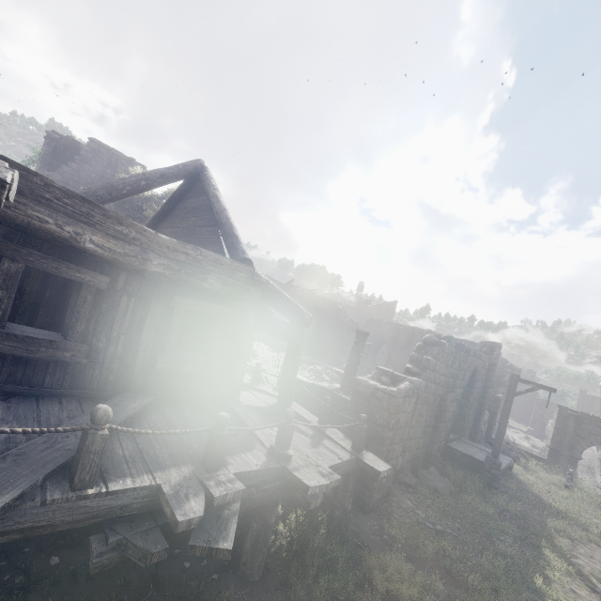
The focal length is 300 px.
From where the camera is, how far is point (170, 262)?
5492 mm

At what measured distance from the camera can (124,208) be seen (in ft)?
61.0

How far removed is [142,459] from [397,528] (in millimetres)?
6827

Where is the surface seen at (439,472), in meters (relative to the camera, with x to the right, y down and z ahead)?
(5.62, 6.94, 12.11)

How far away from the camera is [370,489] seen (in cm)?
789

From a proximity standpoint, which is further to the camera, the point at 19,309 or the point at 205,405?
the point at 19,309

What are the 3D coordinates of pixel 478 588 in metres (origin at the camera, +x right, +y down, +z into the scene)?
(3.68, 5.95, 6.21)

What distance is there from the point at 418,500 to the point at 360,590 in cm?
492

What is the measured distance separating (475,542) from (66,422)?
10.0 meters

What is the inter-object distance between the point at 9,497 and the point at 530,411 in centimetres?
7786

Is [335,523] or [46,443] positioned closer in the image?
[46,443]

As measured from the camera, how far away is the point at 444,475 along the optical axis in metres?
12.2

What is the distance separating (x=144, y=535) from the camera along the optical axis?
328cm

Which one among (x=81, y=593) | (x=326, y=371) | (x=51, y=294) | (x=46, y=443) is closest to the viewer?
(x=46, y=443)

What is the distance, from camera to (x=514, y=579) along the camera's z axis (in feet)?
22.2

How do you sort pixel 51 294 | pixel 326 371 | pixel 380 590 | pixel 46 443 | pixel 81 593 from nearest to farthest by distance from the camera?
pixel 46 443 → pixel 81 593 → pixel 380 590 → pixel 51 294 → pixel 326 371

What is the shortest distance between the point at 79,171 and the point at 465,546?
3002cm

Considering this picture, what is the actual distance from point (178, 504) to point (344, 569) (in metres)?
4.11

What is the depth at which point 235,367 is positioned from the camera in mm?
6742

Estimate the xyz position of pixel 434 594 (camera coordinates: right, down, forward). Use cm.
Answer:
(257, 566, 578)

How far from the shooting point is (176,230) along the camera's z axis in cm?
1011

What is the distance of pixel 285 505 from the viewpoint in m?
6.71

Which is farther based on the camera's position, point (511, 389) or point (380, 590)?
point (511, 389)
